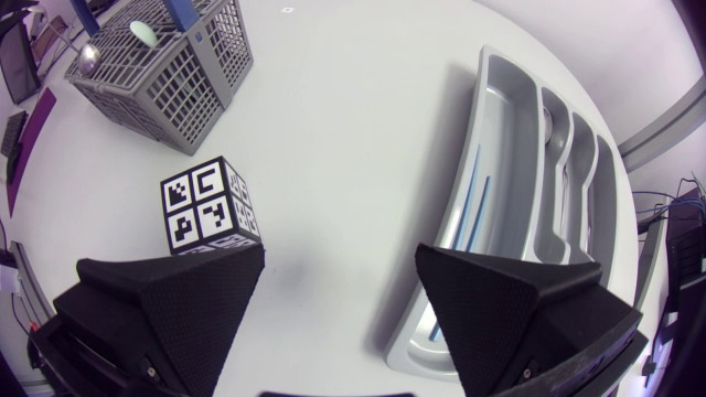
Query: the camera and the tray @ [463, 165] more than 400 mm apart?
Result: no
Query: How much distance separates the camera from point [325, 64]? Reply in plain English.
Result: I'd estimate 281 mm.
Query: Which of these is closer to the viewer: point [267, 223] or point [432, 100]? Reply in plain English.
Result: Point [267, 223] is closer to the camera.
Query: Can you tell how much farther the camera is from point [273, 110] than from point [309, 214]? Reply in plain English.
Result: Estimated 34 mm.
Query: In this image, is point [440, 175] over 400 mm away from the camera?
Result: no
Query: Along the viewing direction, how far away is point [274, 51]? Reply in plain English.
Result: Roughly 287 mm from the viewpoint.
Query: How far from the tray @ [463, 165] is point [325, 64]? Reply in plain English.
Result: Roughly 200 mm in a straight line.
